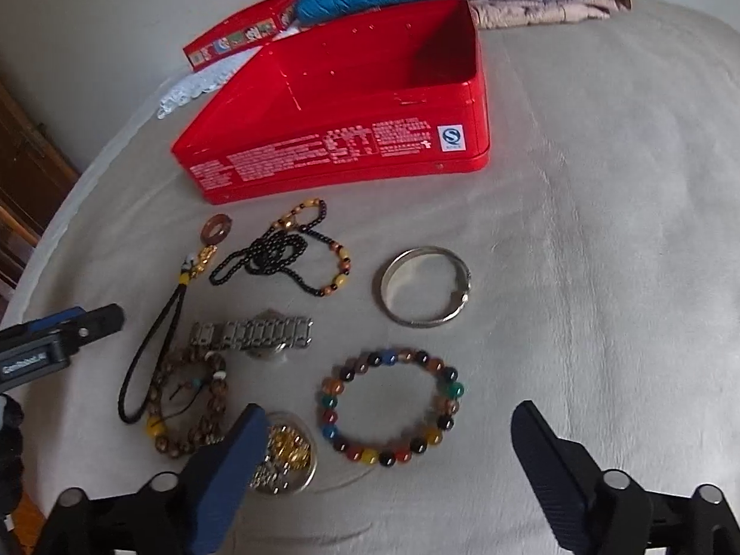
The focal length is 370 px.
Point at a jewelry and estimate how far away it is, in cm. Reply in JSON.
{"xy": [450, 389], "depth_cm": 16.3}
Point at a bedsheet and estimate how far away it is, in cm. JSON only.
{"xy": [659, 233], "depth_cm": 17.3}
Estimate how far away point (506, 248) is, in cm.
19.6
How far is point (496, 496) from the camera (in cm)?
13.8
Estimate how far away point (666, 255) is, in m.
0.166
